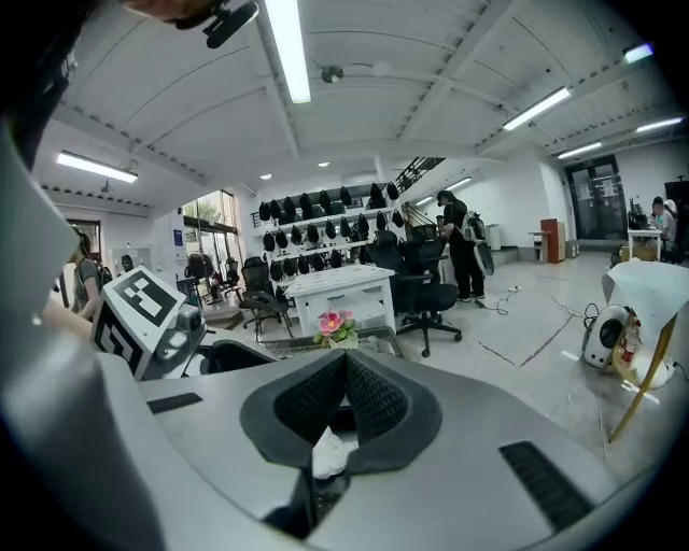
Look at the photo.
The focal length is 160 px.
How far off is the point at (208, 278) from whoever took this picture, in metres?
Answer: 4.45
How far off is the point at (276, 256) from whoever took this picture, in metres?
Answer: 2.24
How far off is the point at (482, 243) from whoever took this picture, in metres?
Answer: 1.66
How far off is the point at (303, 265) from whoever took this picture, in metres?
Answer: 2.21
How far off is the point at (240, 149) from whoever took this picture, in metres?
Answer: 2.03
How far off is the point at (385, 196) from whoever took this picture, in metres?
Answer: 2.36
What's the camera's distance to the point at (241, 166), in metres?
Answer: 2.51
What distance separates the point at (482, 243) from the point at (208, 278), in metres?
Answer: 6.85
